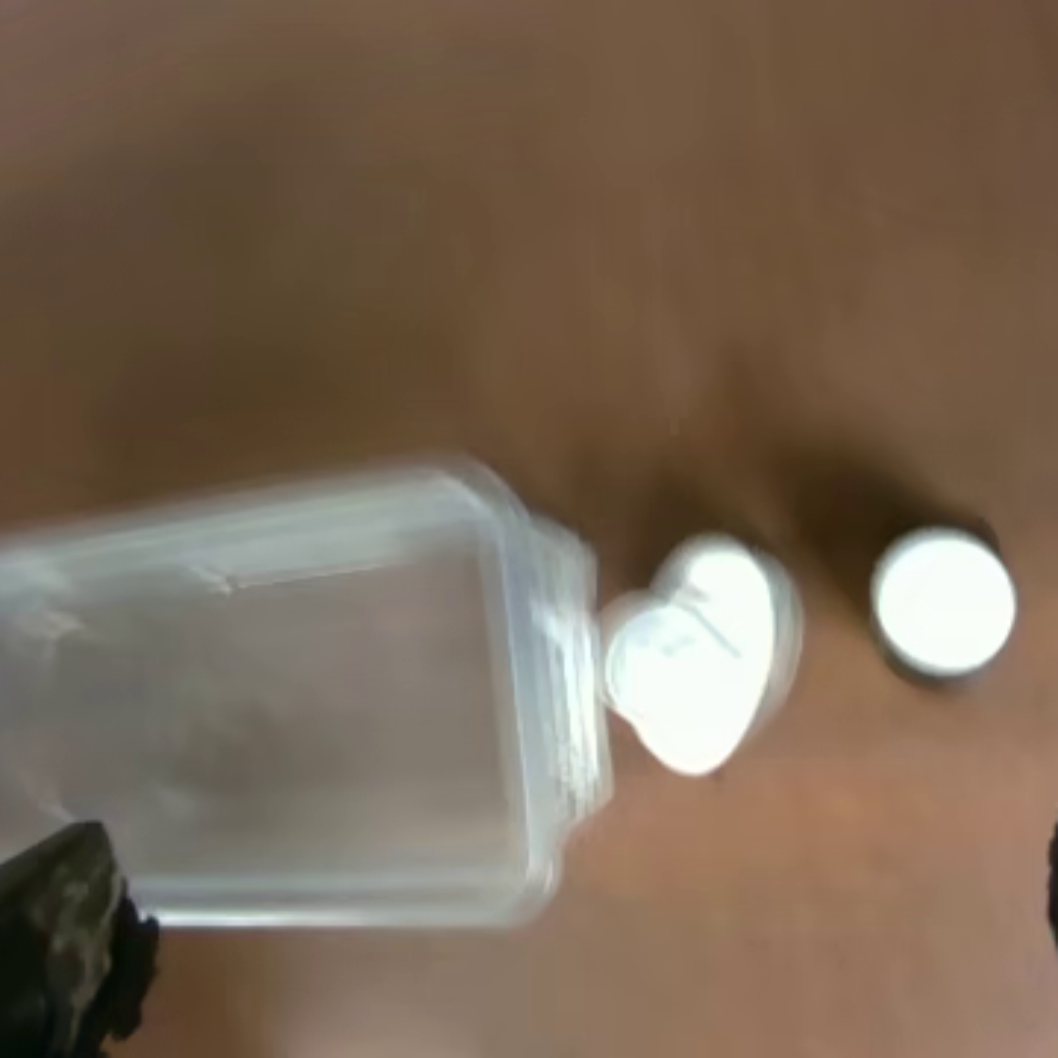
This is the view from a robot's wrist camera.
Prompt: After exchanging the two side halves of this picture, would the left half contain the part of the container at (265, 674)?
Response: no

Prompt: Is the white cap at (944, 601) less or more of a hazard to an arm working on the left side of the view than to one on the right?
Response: less

